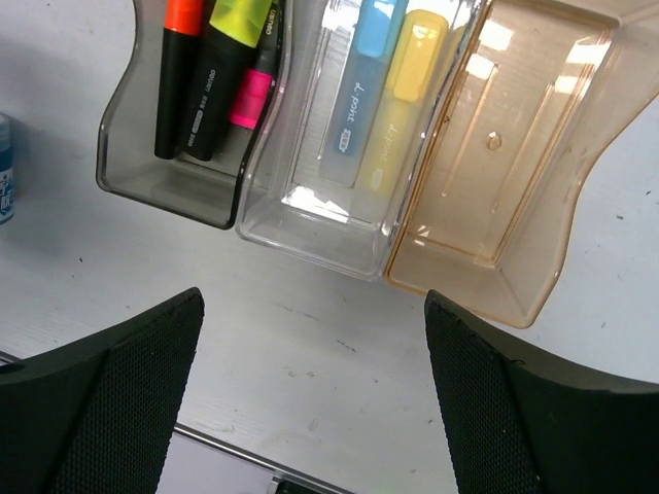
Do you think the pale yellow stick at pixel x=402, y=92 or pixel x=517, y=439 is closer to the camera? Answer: pixel x=517, y=439
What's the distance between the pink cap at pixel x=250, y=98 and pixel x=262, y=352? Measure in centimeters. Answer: 18.9 cm
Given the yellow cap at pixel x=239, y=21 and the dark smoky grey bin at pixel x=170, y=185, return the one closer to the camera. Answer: the yellow cap
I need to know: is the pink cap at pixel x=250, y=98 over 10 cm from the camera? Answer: yes
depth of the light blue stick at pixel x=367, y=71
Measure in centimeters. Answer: 23.0 cm
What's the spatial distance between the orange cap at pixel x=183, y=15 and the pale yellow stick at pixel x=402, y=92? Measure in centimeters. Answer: 12.4 cm
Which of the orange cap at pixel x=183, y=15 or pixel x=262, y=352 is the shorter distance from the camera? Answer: the orange cap at pixel x=183, y=15
